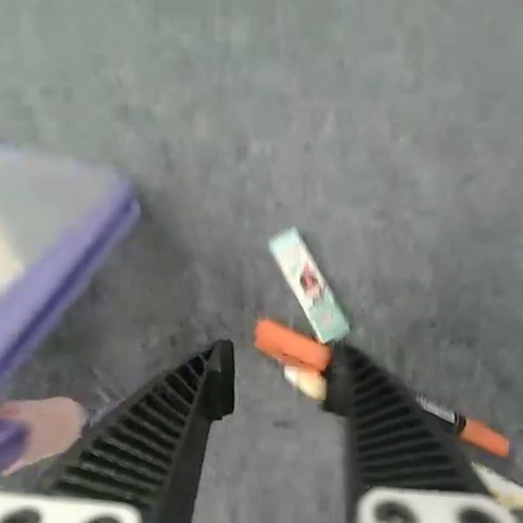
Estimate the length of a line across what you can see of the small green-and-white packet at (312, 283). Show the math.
Real size ≈ 1.7 cm
Endpoints: (294, 294), (324, 278)
Size in pixels = √((324 - 294)² + (294 - 278)²) = 34 px
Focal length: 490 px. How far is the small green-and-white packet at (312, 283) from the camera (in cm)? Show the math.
Distance from the camera = focal length × real size / size in pixels = 490 × 1.7 / 34 = 24.5 cm
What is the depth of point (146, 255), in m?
0.26
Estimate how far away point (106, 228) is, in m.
0.23
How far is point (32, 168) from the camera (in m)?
0.26
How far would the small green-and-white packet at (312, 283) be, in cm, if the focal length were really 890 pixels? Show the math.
Distance from the camera = focal length × real size / size in pixels = 890 × 1.7 / 34 = 44.5 cm
